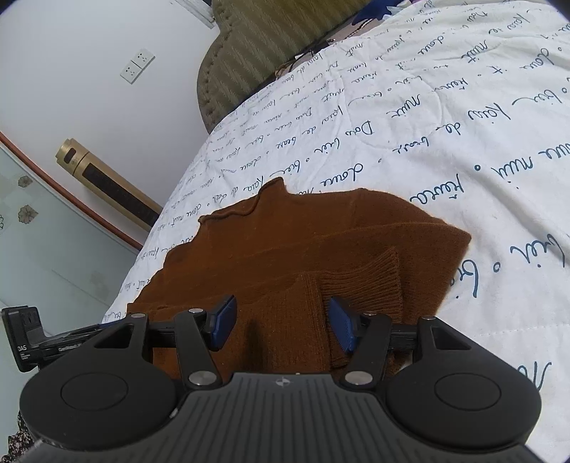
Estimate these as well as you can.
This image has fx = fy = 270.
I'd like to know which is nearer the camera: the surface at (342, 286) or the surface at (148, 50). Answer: the surface at (342, 286)
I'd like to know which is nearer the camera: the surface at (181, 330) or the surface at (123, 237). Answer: the surface at (181, 330)
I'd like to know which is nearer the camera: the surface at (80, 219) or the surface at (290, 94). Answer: the surface at (290, 94)
